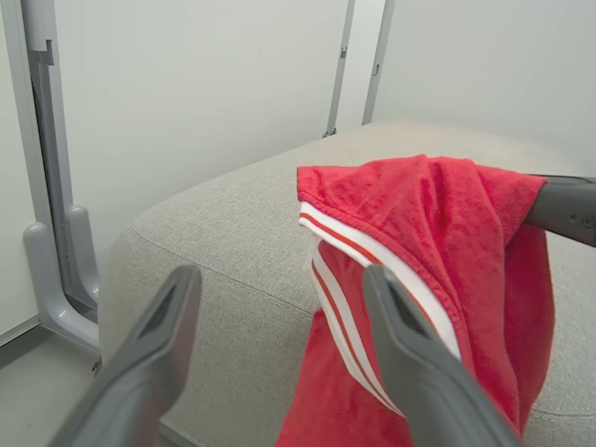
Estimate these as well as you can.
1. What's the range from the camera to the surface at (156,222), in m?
roughly 0.500 meters
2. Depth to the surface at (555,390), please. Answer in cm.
roughly 32.0 centimeters
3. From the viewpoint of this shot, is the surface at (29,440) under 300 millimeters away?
nope
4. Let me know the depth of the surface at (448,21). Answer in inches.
roughly 49.7 inches
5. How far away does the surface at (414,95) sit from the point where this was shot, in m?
roughly 1.407 meters
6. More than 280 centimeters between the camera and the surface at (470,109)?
nope
